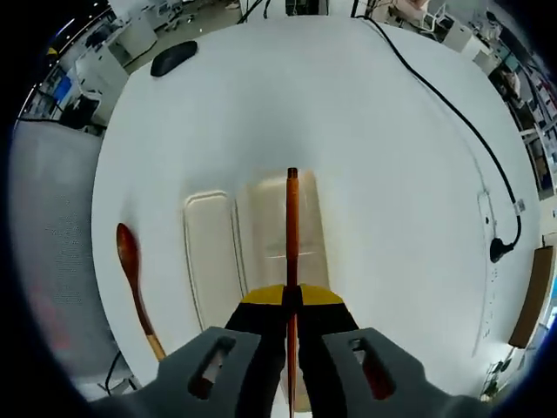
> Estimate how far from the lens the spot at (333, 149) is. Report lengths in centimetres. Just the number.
17
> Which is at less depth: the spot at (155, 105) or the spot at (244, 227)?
spot at (244, 227)
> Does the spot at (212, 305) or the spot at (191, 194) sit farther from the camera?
spot at (191, 194)
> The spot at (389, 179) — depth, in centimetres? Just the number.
16
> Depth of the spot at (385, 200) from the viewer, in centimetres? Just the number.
16
